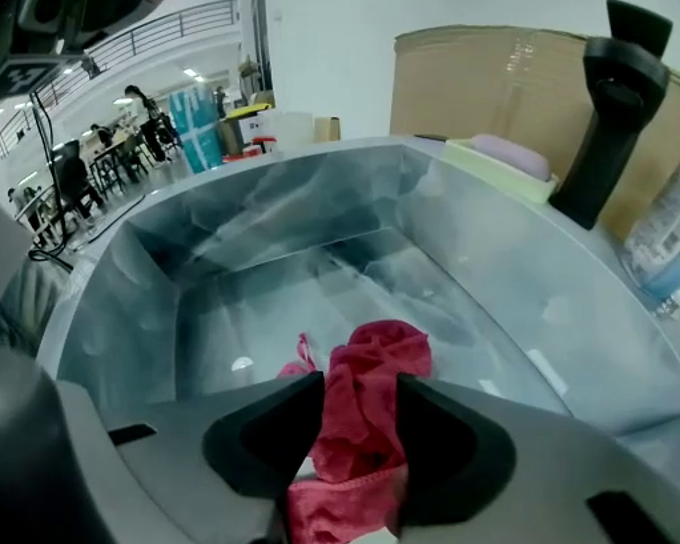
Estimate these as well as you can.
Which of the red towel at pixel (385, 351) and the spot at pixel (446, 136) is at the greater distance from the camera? The spot at pixel (446, 136).
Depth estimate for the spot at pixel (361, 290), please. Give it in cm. Approximately 23.5 centimeters.
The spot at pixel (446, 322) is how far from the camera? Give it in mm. Approximately 200 millimeters.
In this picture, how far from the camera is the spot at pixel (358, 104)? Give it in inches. Approximately 20.6 inches.
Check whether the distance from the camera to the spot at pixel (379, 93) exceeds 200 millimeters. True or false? True.
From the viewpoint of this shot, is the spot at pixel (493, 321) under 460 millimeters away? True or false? True.
